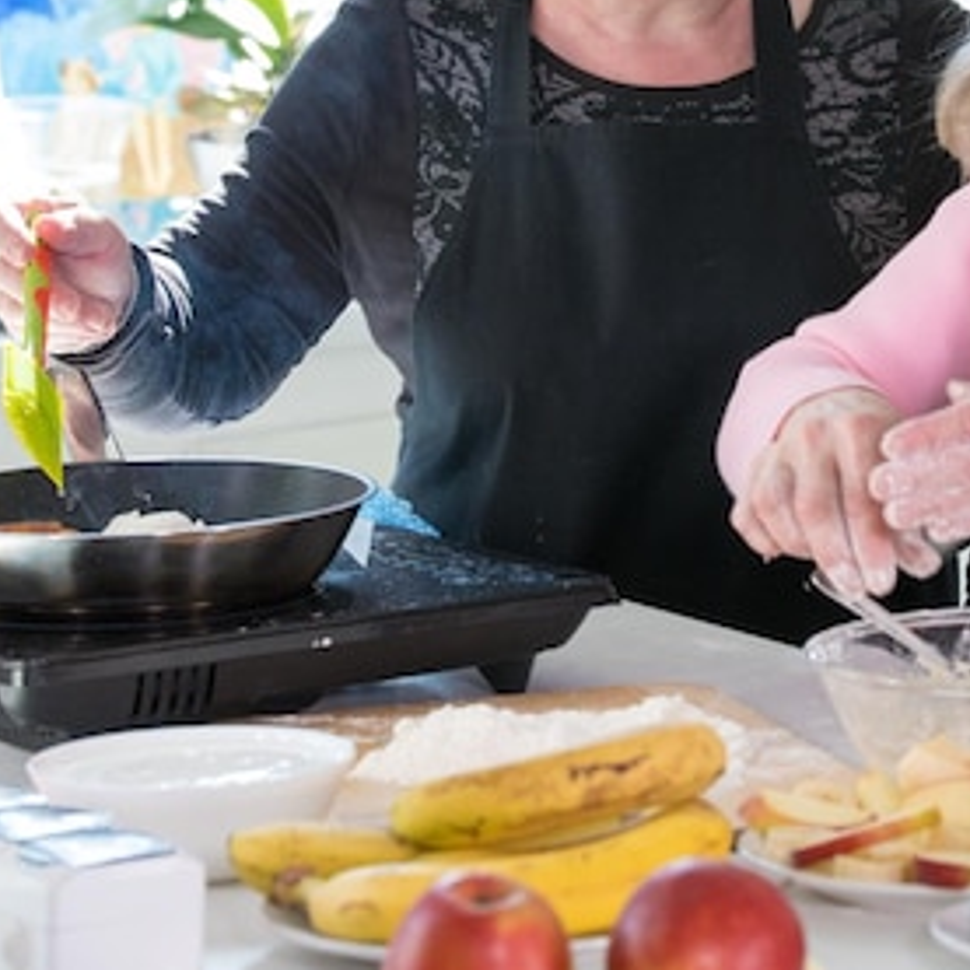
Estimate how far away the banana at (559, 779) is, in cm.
163.3
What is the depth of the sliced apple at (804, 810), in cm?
171.2
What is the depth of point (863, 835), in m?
1.659
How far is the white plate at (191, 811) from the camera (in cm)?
176.6
